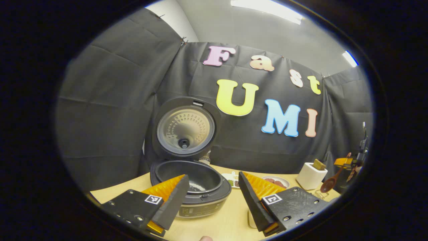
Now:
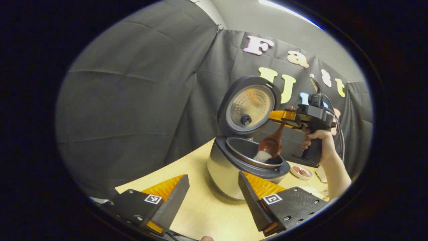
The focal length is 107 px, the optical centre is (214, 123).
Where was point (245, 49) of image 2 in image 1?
[205, 61]
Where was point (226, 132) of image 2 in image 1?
[166, 156]
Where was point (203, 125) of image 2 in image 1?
hidden
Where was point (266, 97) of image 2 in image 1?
[202, 116]
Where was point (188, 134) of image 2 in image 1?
[155, 154]
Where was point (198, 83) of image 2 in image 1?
[159, 105]
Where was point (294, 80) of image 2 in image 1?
[256, 87]
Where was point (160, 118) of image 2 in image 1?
[124, 141]
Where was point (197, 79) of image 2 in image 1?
[157, 100]
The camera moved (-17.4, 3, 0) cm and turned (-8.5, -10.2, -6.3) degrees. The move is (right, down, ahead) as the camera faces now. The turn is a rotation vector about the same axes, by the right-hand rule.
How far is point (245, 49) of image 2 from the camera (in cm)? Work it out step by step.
In image 1: (205, 61)
Lens distortion: too large to triangulate
Estimated depth ~ 81.0 cm
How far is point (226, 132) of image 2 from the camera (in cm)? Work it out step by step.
In image 1: (166, 156)
Lens distortion: too large to triangulate
Estimated depth ~ 40.7 cm
